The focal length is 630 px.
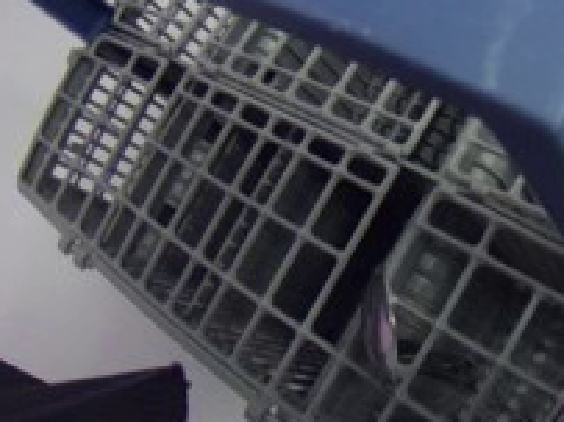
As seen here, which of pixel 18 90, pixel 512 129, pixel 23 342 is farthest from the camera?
pixel 18 90

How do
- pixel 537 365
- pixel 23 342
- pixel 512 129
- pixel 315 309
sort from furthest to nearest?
pixel 23 342 > pixel 315 309 > pixel 537 365 > pixel 512 129

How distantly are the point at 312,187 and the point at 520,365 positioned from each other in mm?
75

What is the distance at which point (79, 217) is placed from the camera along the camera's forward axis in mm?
219

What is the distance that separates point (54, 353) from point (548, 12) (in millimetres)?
384

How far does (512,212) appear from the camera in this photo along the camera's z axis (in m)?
0.14

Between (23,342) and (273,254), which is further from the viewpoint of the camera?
(23,342)

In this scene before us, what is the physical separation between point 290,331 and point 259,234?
0.03 meters

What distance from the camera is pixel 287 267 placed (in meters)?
0.17

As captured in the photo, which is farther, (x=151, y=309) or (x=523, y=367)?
(x=151, y=309)

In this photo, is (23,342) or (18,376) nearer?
(18,376)

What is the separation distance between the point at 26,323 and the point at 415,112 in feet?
1.10

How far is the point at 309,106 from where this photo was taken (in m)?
0.18

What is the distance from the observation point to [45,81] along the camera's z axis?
47.9 centimetres

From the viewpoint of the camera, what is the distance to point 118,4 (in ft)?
0.80

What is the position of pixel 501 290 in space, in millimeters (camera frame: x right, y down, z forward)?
(51, 19, 140)

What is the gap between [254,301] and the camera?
0.17 m

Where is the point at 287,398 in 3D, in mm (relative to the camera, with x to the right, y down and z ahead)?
(1, 47, 156)

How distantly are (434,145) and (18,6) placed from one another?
527mm

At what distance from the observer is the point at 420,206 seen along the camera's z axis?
0.15 metres

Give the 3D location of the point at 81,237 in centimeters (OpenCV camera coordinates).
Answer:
(-7.0, 0.9, 21.2)

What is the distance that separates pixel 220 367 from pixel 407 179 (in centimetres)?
7.1

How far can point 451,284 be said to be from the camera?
0.484 ft
